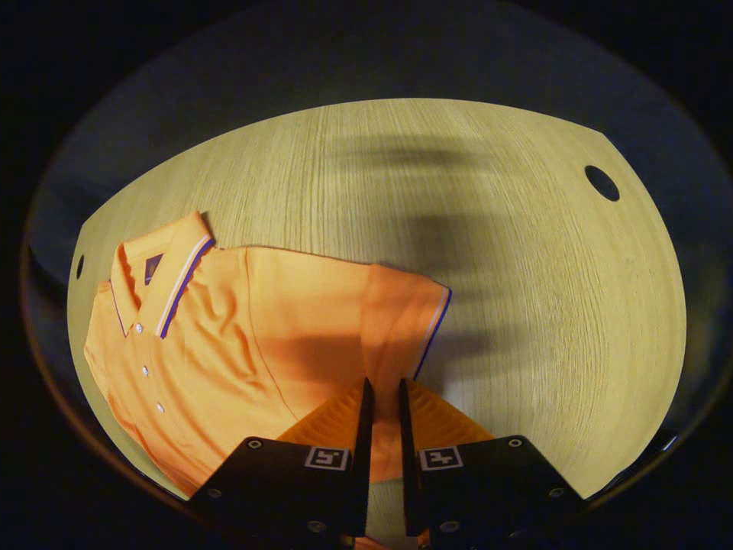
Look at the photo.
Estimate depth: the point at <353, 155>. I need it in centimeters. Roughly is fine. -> Somewhere near 18 cm.
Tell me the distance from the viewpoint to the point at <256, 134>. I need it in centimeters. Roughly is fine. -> Close to 21 cm.
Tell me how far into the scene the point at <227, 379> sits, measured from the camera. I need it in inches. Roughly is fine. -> It's about 5 in away.
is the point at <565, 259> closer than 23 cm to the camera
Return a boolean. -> true
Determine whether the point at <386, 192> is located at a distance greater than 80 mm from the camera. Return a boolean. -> true
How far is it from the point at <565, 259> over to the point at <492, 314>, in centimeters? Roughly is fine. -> It comes to 8 cm.
